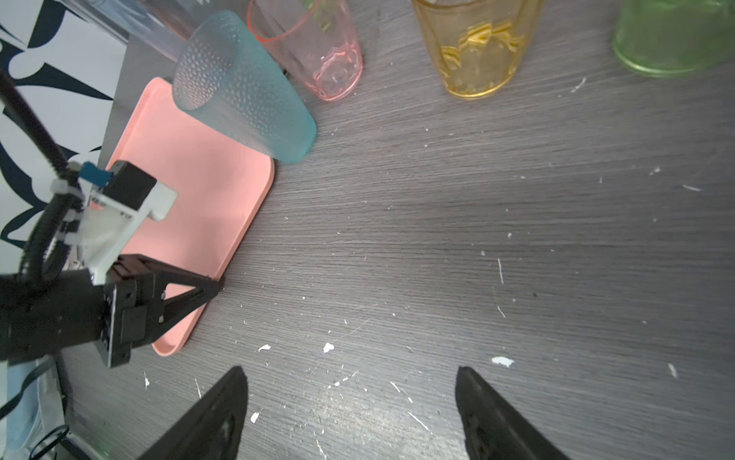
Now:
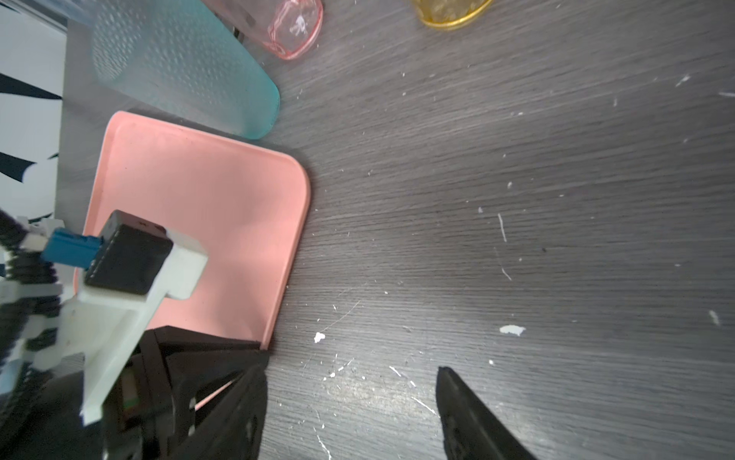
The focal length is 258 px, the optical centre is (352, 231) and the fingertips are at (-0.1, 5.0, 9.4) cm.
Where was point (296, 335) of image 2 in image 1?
[307, 343]
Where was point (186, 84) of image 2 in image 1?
[248, 118]
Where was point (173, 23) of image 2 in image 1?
[248, 73]
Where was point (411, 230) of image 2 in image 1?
[421, 262]
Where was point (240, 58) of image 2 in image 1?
[291, 100]
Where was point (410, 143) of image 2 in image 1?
[427, 188]
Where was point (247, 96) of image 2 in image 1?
[290, 128]
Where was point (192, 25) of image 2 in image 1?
[261, 74]
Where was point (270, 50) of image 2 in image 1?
[312, 90]
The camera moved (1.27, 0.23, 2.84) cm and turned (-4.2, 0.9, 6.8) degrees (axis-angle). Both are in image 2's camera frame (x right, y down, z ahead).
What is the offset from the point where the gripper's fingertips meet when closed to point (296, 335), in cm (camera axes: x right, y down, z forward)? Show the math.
Same point in image 1: (307, 343)
Lens distortion: small
With the camera's turn undone = (307, 343) rotated by (4.2, -0.9, -6.8) degrees = (316, 326)
Shift in x = 316 − 296 = 20 px
Pixels from centre = 316 − 352 = -36 px
Depth = (focal length × move right − pixels from centre × move ahead) / shift = (258 × 1.27 − (-36) × 2.84) / 20 = (327.66 − (-102.24)) / 20 = 429.9 / 20 = 21.5 cm
Right of the camera ≈ -4.6 cm
Down from the camera ≈ 8.1 cm
From the fingertips = (right, down, depth) − fingertips = (-4.6, 8.1, 21.5) − (-0.1, 5.0, 9.4) = (-4.5, 3.1, 12.1) cm
Between the fingers? no
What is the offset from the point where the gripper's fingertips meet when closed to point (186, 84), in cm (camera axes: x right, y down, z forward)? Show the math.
Same point in image 1: (248, 118)
Lens distortion: small
With the camera's turn undone = (248, 118) rotated by (4.2, -0.9, -6.8) degrees = (225, 108)
Shift in x = 225 − 186 = 39 px
Pixels from centre = 225 − 352 = -127 px
Depth = (focal length × move right − pixels from centre × move ahead) / shift = (258 × 1.27 − (-127) × 2.84) / 39 = (327.66 − (-360.68)) / 39 = 688.34 / 39 = 17.6 cm
Right of the camera ≈ -11.2 cm
Down from the camera ≈ -9.4 cm
From the fingertips = (right, down, depth) − fingertips = (-11.2, -9.4, 17.6) − (-0.1, 5.0, 9.4) = (-11.1, -14.4, 8.2) cm
Between the fingers? no
